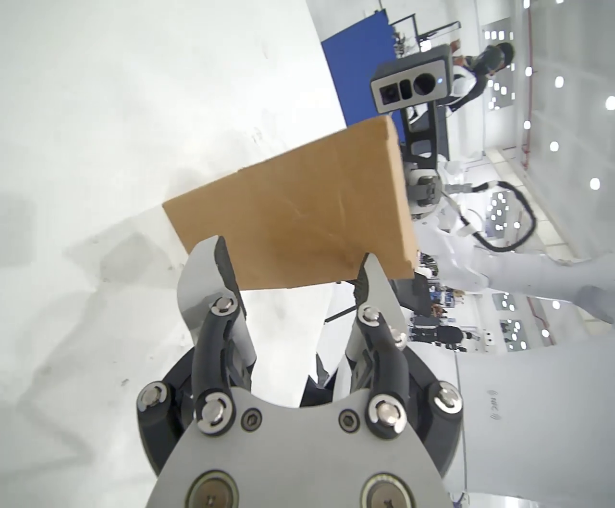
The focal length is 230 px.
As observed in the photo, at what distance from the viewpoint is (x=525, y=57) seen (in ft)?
14.74

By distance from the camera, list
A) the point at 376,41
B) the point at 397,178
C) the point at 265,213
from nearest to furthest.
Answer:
the point at 397,178, the point at 265,213, the point at 376,41

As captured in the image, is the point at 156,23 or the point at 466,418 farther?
the point at 466,418

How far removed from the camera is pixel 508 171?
5770 millimetres

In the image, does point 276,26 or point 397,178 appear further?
point 276,26

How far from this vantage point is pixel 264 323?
25.6 centimetres

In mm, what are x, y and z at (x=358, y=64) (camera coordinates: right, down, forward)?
(309, -1022, 1157)

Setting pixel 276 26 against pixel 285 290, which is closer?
pixel 285 290

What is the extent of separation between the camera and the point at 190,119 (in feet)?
0.64

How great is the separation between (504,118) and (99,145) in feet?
27.10

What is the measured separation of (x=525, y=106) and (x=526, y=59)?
1.03m

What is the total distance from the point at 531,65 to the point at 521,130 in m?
1.47

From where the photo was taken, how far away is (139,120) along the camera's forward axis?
15.7 centimetres

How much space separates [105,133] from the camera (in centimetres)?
13.8

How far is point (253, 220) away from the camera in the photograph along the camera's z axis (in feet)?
0.48

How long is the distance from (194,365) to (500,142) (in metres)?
8.45

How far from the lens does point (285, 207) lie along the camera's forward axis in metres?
0.14

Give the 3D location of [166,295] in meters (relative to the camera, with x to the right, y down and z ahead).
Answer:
(-0.096, 0.025, 0.165)

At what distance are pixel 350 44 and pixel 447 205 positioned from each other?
1343 mm

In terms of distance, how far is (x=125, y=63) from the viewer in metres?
0.15

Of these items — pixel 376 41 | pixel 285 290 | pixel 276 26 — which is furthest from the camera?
pixel 376 41

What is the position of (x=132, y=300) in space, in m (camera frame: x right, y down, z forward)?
(-0.107, 0.026, 0.145)
